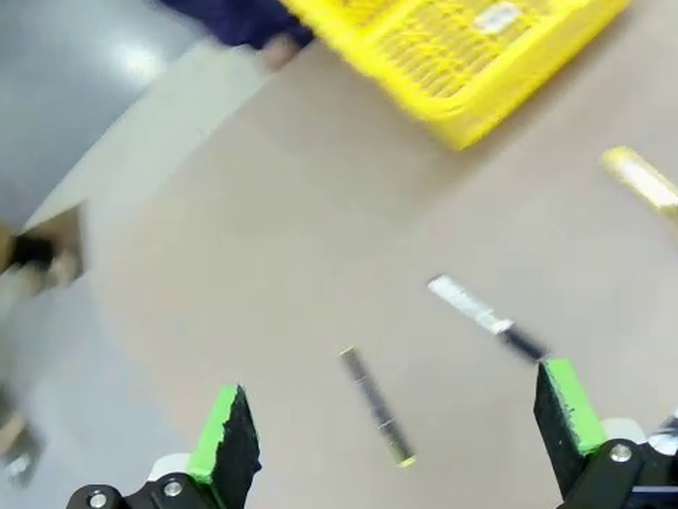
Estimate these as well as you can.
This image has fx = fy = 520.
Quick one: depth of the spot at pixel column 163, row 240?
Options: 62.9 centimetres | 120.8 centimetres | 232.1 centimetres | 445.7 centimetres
62.9 centimetres
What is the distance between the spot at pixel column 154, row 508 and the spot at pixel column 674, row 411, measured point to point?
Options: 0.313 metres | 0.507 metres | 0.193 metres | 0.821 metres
0.507 metres
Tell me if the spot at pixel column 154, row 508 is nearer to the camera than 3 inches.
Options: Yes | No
No
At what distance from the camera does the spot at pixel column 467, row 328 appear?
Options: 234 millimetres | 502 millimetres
502 millimetres
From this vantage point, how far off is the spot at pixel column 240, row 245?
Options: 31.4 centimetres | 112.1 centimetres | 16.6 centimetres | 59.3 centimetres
59.3 centimetres
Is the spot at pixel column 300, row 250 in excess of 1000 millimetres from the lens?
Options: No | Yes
No
